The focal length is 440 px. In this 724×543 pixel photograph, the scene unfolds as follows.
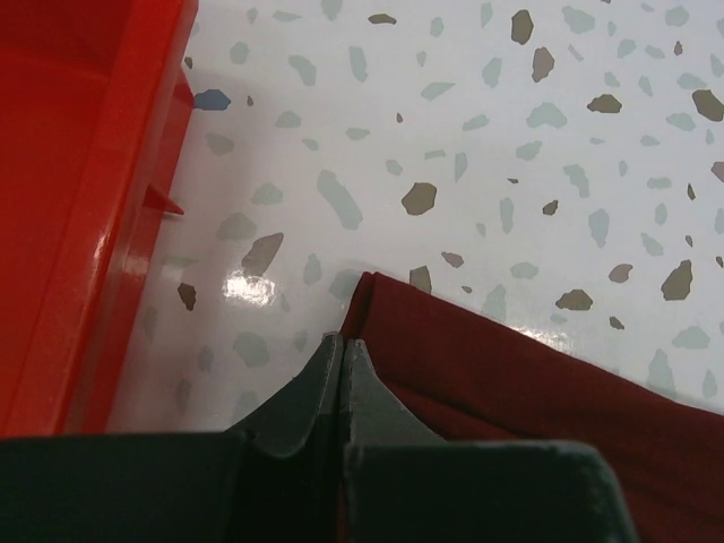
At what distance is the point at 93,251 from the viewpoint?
118 mm

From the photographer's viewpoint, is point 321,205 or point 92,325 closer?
point 92,325

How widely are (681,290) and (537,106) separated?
0.119 meters

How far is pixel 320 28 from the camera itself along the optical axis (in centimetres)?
21.8

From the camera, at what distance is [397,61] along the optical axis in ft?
0.724

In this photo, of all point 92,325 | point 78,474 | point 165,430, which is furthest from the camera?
point 165,430

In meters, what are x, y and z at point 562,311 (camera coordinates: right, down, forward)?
(0.094, 0.018, 0.213)

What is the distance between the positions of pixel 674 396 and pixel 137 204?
0.248 m

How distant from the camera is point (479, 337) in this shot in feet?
0.667

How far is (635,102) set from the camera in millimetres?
234

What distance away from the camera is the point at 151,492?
0.031 m

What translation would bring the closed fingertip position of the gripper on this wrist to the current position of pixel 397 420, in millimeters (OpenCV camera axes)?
(13, 2, -67)

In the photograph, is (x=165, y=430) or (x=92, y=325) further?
(x=165, y=430)

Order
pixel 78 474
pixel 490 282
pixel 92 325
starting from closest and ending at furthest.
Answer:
pixel 78 474 → pixel 92 325 → pixel 490 282

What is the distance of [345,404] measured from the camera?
0.295 ft

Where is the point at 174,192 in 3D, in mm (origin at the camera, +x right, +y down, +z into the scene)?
(-89, -37, 200)

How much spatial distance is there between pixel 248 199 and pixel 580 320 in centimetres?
16.9

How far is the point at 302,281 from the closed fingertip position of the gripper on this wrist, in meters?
0.061

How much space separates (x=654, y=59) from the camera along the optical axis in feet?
0.783

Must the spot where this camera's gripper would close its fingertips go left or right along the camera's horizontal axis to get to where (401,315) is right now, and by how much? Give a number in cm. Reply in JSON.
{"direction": "right", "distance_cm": 2.3}

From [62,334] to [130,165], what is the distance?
4.9 cm

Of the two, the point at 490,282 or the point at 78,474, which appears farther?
the point at 490,282

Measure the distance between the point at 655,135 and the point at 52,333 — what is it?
0.914ft

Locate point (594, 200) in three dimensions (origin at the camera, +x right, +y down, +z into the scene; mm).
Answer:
(115, -38, 223)

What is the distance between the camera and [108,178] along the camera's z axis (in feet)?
0.397

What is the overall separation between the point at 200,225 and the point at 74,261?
8.4 centimetres

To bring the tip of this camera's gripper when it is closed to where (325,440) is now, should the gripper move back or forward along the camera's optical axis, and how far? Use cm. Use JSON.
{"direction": "back", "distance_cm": 7.4}
